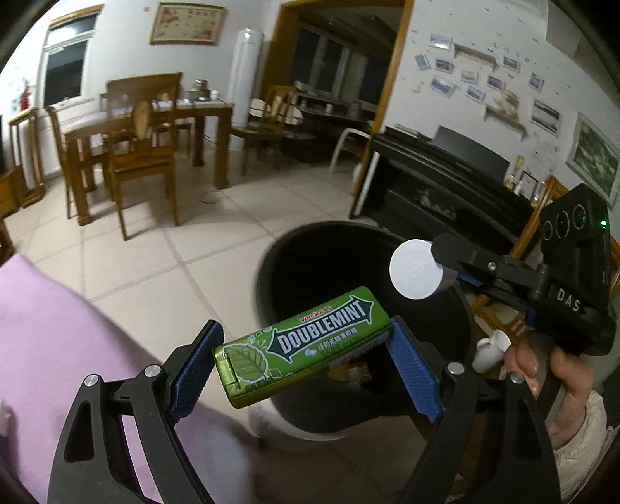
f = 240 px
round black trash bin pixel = 279,264
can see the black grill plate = N.
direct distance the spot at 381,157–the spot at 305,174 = 1.160 meters.
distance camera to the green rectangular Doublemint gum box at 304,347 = 0.095 meters.
